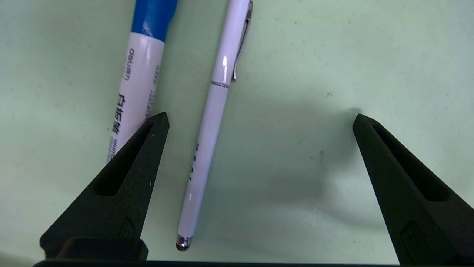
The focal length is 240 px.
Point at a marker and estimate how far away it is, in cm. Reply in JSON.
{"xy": [139, 85], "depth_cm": 10.6}
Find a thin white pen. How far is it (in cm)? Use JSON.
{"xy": [213, 122], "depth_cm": 11.4}
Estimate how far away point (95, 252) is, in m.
0.061
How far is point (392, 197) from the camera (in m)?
0.090
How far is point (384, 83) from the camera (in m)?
0.115
